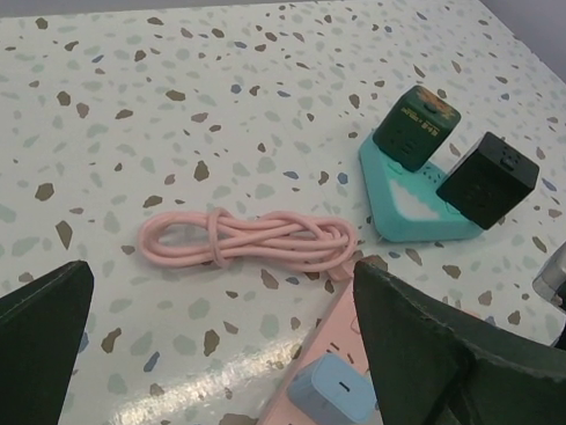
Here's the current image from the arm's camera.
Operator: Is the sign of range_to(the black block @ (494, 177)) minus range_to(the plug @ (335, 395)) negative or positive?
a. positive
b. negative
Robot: a.
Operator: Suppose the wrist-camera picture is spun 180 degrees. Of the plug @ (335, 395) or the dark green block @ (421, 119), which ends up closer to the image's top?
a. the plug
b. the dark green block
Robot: a.
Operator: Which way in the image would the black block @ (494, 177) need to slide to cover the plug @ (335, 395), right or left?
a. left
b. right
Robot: a.
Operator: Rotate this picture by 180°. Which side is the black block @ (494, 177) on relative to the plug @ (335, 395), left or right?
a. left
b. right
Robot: a.
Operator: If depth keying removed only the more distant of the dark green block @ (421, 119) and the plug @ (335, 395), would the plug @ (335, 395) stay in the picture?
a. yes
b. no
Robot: a.
